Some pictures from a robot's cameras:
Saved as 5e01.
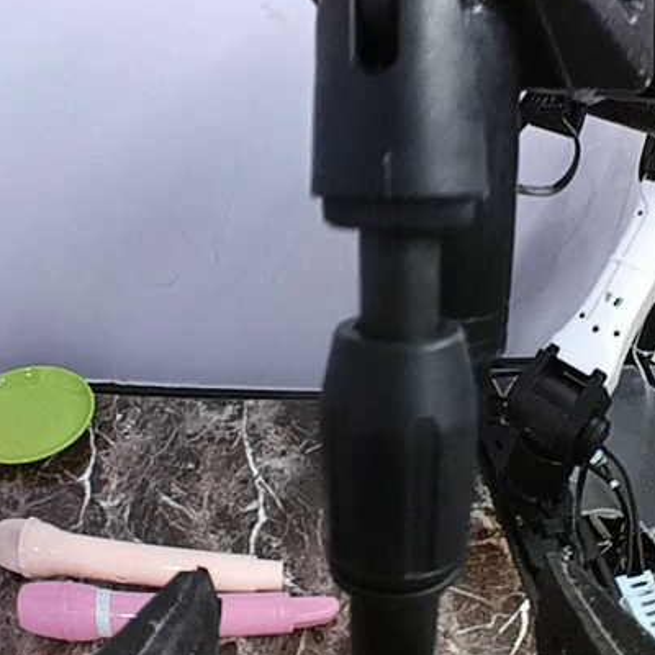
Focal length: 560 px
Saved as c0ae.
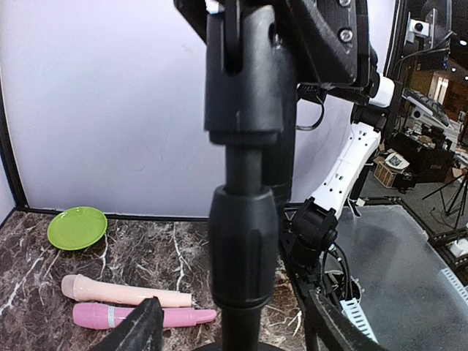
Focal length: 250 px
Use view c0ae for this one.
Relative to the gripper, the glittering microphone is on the left.
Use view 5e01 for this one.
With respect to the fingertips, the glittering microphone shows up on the left side of the frame.
